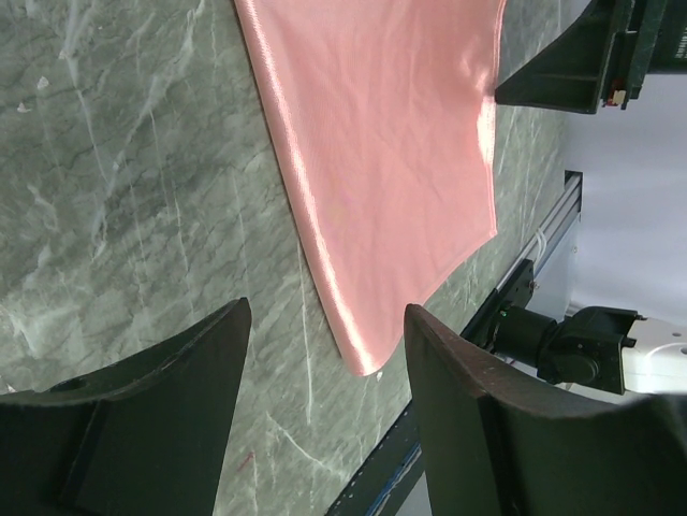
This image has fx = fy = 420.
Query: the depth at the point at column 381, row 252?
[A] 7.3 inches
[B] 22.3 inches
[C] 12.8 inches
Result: [C]
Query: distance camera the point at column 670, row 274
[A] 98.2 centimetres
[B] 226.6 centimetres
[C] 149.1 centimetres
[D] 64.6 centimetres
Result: [D]
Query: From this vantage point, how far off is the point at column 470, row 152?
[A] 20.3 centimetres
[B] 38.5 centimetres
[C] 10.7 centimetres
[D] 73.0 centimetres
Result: [B]
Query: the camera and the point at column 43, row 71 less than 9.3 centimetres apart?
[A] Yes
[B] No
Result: [B]
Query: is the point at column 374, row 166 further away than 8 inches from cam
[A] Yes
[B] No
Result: [A]
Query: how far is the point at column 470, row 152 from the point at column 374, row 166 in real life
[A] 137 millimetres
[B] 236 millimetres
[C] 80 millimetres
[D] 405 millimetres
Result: [A]
